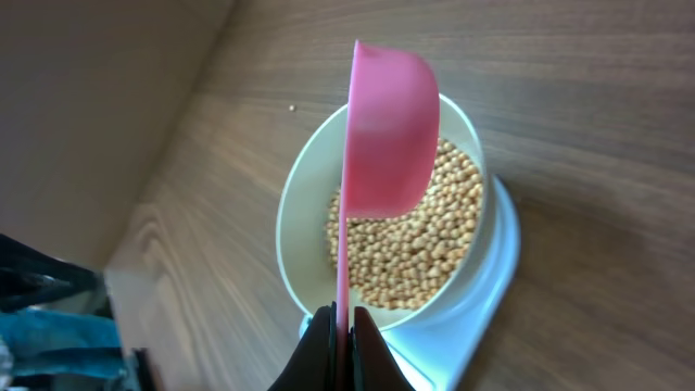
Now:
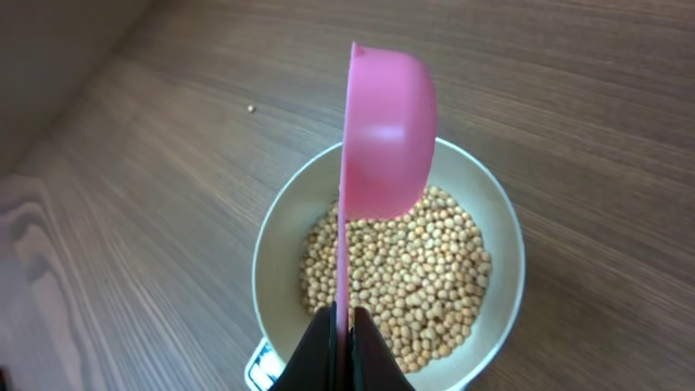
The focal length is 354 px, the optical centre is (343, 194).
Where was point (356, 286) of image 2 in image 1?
[371, 239]
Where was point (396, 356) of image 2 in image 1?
[409, 297]
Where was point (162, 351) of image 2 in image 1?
[243, 324]
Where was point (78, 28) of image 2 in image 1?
[164, 77]
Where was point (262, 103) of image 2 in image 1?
[300, 101]
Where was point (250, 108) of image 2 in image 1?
[291, 107]
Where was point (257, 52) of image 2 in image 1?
[294, 58]
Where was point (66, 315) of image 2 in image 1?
[179, 305]
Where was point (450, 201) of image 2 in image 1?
[447, 145]
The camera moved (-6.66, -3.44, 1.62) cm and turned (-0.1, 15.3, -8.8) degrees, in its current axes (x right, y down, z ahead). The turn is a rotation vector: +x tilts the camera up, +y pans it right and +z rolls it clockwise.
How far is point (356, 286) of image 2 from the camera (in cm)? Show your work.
Match in image 1: (371, 239)
Lens distortion: small
With the camera's turn undone = (371, 239) rotated by (0.1, -15.3, 8.8) degrees = (269, 236)
Parallax in x = 269 - 356 = -87 px
Pixels from centre = 269 - 343 = -74 px
Depth = (focal length * move right - pixels from centre * move ahead) / parallax = (354 * (-6.66) - (-74) * 1.62) / (-87) = (-2357.64 - (-119.88)) / (-87) = -2237.76 / (-87) = 25.7 cm
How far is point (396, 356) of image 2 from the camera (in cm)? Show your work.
Match in image 1: (409, 297)
Lens distortion: small
With the camera's turn undone = (409, 297) rotated by (0.1, -15.3, 8.8) degrees = (298, 297)
Parallax in x = 298 - 396 = -98 px
Pixels from centre = 298 - 343 = -45 px
Depth = (focal length * move right - pixels from centre * move ahead) / parallax = (354 * (-6.66) - (-45) * 1.62) / (-98) = (-2357.64 - (-72.9)) / (-98) = -2284.74 / (-98) = 23.3 cm
